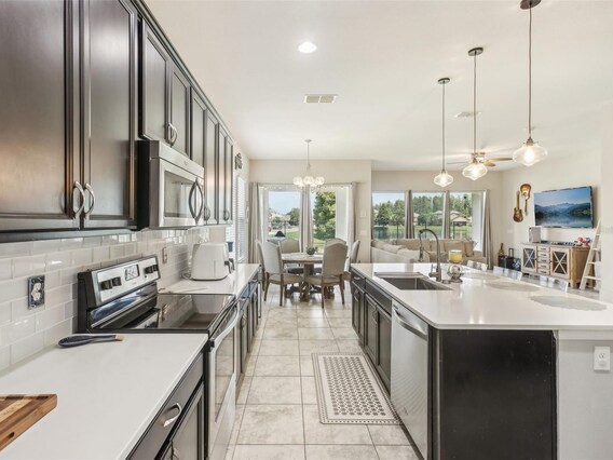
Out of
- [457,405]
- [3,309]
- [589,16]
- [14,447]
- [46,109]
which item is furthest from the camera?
[589,16]

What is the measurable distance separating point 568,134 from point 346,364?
538cm

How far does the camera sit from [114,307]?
1529 millimetres

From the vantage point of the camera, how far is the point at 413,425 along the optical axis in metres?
1.89

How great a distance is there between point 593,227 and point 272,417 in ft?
25.2

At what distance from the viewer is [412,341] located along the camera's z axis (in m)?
1.87

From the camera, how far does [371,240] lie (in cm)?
812

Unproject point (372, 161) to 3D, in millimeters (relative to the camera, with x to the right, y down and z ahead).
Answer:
(1508, -1573, 7698)

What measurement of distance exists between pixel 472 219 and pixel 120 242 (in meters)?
9.43

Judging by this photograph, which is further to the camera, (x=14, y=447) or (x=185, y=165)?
(x=185, y=165)

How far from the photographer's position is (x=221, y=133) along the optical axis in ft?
10.2

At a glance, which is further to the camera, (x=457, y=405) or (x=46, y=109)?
(x=457, y=405)

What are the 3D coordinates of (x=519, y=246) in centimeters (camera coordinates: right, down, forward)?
(545, 43, 879)

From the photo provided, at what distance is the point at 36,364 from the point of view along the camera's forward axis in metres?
1.07

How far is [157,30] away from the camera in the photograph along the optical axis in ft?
5.33

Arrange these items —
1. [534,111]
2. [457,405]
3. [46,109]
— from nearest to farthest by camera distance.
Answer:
[46,109] → [457,405] → [534,111]

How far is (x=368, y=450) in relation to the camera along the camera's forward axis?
1.98 m

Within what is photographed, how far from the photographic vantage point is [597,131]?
5402mm

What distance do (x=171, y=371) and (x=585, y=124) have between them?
6344 mm

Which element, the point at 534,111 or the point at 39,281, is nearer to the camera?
the point at 39,281

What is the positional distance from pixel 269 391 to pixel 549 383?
1841 mm

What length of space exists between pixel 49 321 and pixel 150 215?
1.78 feet

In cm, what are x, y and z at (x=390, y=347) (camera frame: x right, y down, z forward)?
(59, 83, 238)
